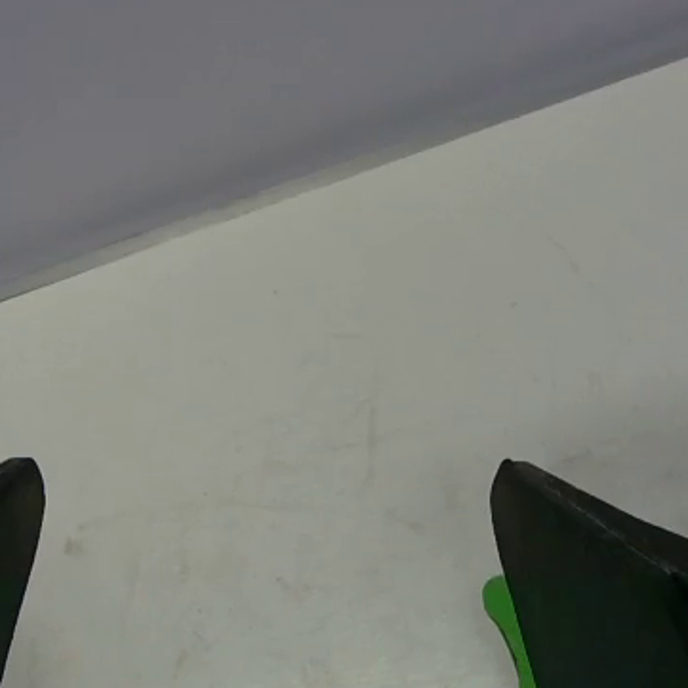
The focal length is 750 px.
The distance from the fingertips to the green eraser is 305 millimeters.
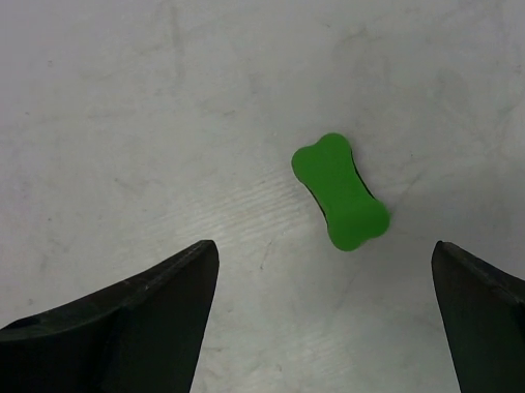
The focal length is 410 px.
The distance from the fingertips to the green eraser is 115 millimeters.
